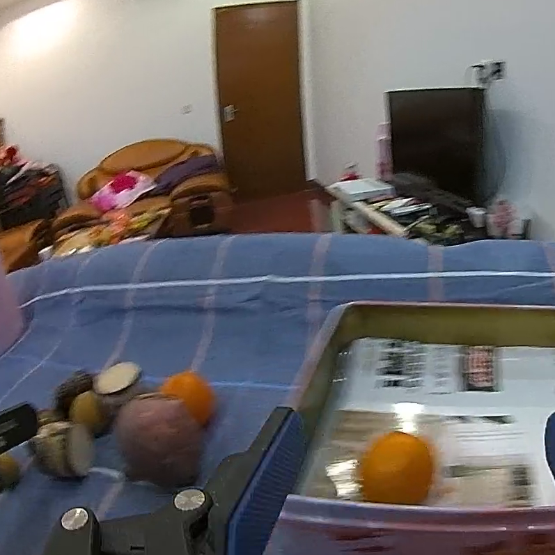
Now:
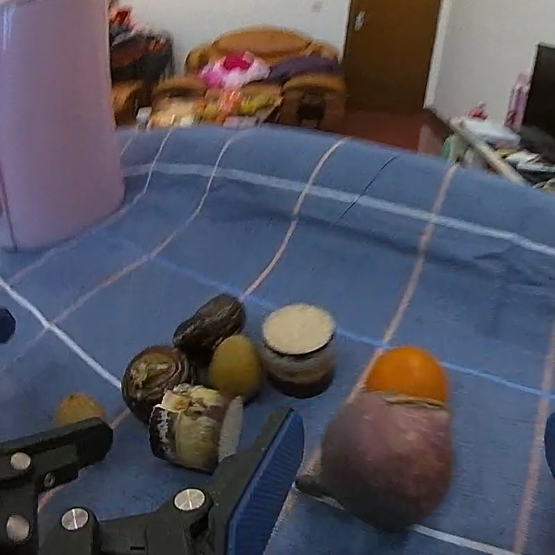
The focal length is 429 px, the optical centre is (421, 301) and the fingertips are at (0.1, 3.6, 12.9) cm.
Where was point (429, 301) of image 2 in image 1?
[220, 343]
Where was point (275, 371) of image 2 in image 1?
[107, 408]
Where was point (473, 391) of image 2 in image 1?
[243, 397]
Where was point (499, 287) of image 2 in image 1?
[263, 318]
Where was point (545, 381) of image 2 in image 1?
[296, 378]
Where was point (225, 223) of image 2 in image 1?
[89, 326]
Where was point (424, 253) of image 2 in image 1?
[212, 309]
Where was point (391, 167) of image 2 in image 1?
[187, 252]
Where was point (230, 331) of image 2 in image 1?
[82, 390]
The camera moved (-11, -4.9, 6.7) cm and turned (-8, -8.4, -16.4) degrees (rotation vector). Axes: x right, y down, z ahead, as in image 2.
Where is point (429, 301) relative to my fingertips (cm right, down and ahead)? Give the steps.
In image 1: (220, 343)
Lens distortion: too large to triangulate
Depth by eye ≈ 24.7 cm
Right of the camera = (x - centre x) × depth / focal length = (429 - 421) × 24.7 / 429 = 0.5 cm
Down from the camera = (y - centre y) × depth / focal length = (301 - 301) × 24.7 / 429 = 0.0 cm
Offset = (right, down, depth) - fingertips = (0.5, 0.0, 24.7) - (0.1, 3.6, 12.9) = (0.4, -3.6, 11.8) cm
Between the fingers? no
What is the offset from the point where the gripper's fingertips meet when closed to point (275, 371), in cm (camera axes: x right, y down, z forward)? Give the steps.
In image 1: (107, 408)
Lens distortion: significant, but it mostly cancels in the depth
Corrected for the turn = (107, 408) rotated by (8, 8.4, 16.4) degrees = (190, 266)
Shift in y = 266 - 371 = -105 px
Pixels from centre = 266 - 301 = -35 px
Depth = (focal length × move down - pixels from centre × move ahead) / shift = (429 × (-4.9) - (-35) × 6.7) / (-105) = (-2102.1 - (-234.5)) / (-105) = -1867.6 / (-105) = 17.8 cm
Right of the camera ≈ -6.4 cm
Down from the camera ≈ 3.0 cm
Offset = (right, down, depth) - fingertips = (-6.4, 3.0, 17.8) - (0.1, 3.6, 12.9) = (-6.5, -0.6, 4.9) cm
Between the fingers? no
